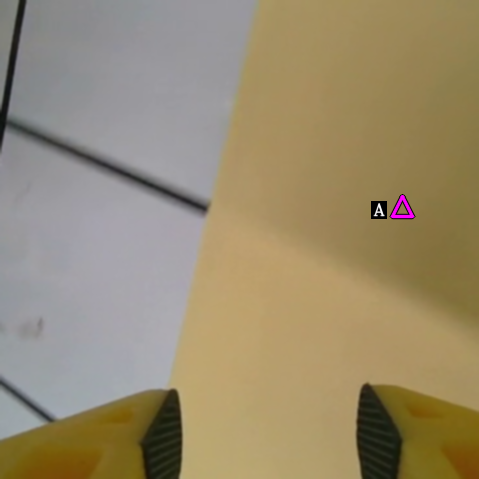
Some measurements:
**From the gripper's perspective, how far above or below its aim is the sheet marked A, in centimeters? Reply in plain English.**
Looks like 2.0 cm up.

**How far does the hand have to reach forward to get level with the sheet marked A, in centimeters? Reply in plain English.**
4.6 cm in the pointing direction.

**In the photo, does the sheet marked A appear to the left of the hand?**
no

